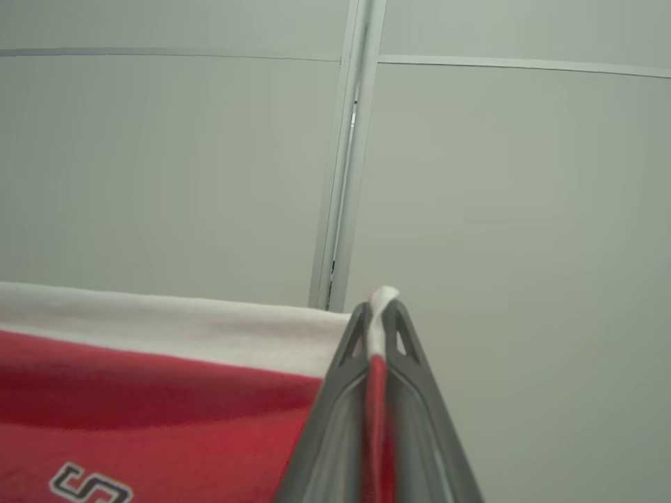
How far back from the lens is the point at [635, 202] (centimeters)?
55.8 centimeters
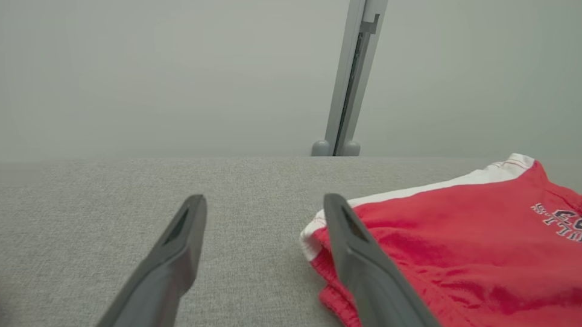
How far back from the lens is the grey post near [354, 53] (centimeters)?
62.9 centimeters
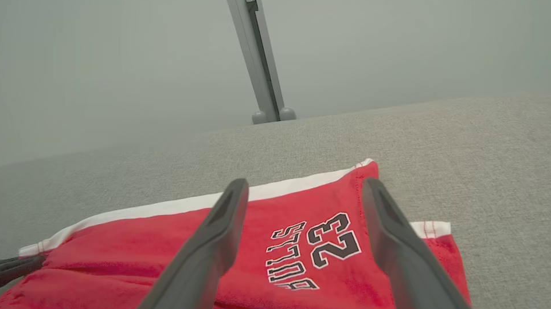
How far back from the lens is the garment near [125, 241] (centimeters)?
23.9 centimeters
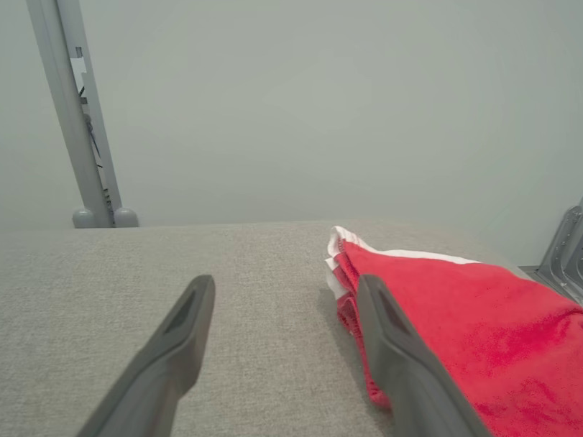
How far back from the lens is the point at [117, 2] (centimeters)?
51.4 centimeters
